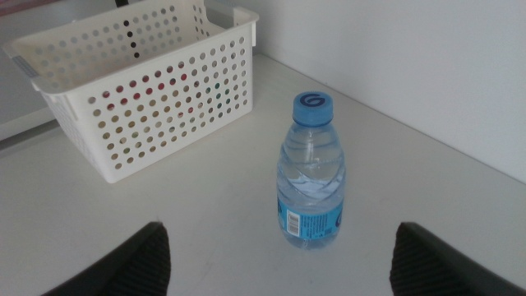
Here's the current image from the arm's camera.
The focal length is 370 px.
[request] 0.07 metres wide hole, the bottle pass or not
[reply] Yes.
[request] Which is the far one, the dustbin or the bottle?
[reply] dustbin
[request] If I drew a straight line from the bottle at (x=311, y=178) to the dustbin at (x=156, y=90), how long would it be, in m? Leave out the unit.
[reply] 0.23
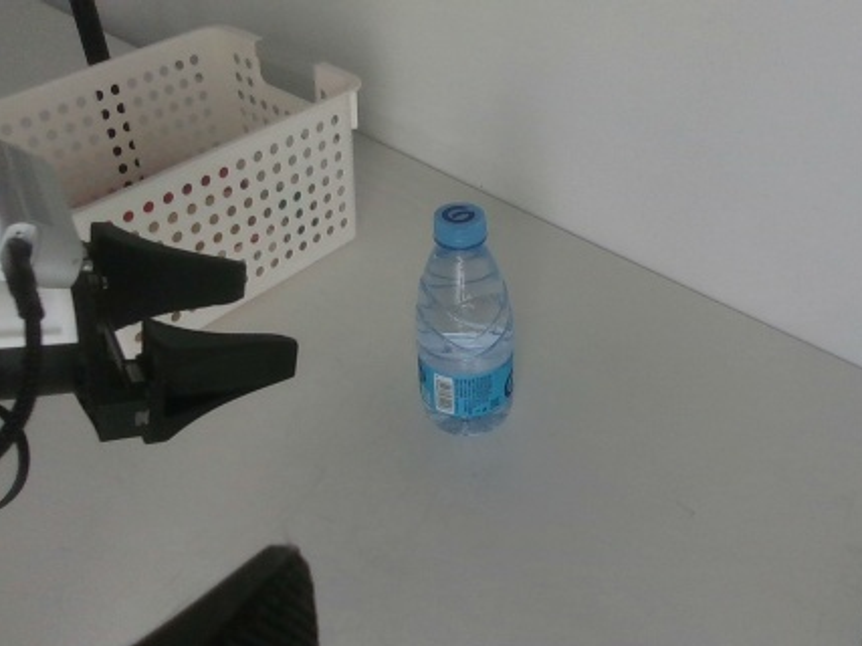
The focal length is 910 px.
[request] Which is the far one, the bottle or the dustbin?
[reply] dustbin
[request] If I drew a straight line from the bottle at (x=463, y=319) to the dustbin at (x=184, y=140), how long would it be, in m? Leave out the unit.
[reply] 0.41
